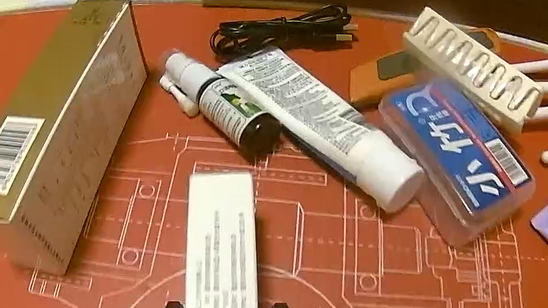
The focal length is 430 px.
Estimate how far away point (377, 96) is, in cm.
23.1
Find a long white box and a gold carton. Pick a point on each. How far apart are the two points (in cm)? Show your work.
Long white box: pixel (221, 279), depth ≈ 15.0 cm
Gold carton: pixel (54, 130), depth ≈ 17.0 cm
Difference in the image plane ≈ 9.2 cm
Depth difference = 17.0 - 15.0 = 2.0 cm
Total distance = sqrt(difference in the image plane^2 + depth difference^2) = sqrt(9.2^2 + 2.0^2) = 9.4 cm
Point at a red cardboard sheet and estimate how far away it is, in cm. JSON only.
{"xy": [353, 303], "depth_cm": 18.7}
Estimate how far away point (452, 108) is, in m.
0.20
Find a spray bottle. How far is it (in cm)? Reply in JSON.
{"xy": [221, 102], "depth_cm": 21.7}
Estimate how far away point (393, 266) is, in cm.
19.4
